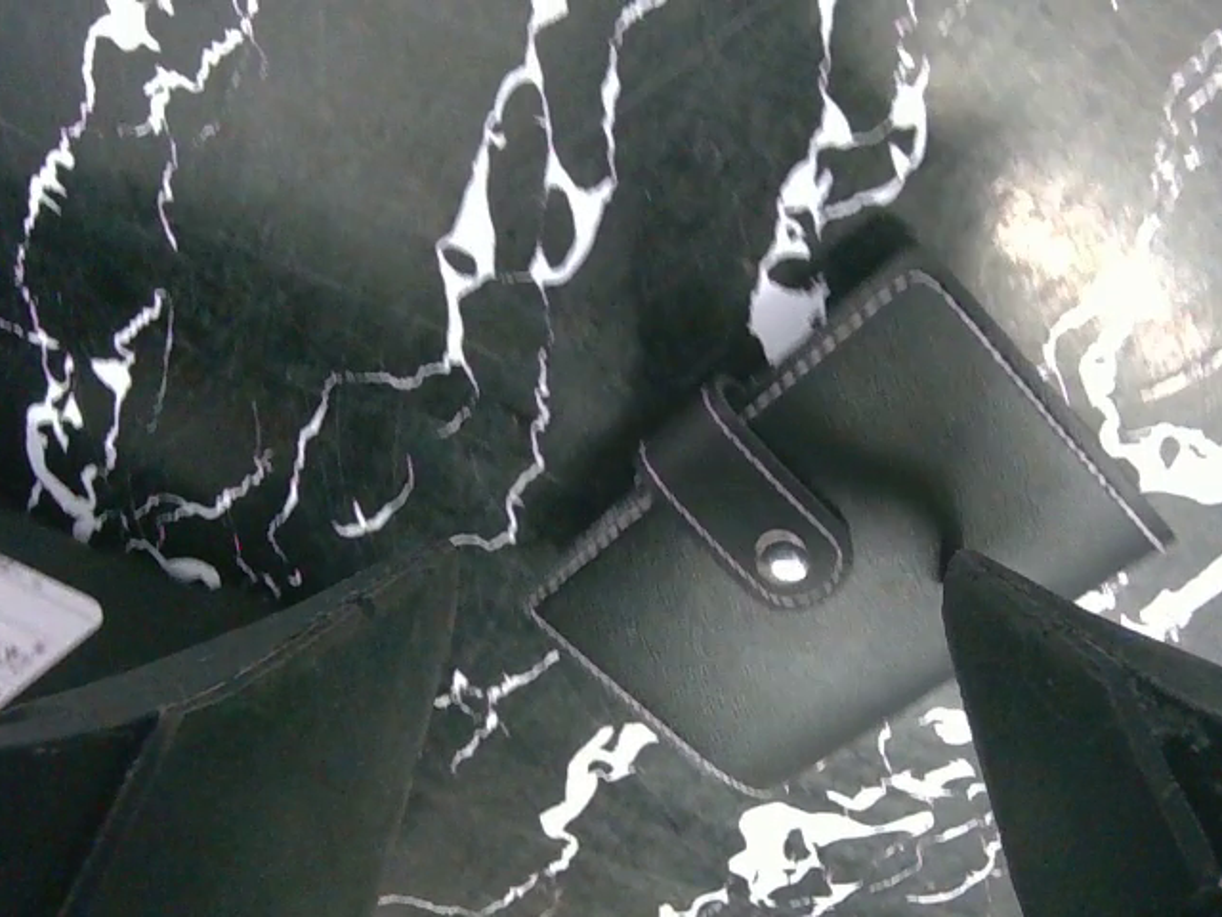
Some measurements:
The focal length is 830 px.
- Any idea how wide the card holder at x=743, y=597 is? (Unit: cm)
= 10.3
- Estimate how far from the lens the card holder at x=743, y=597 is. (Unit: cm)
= 16.2
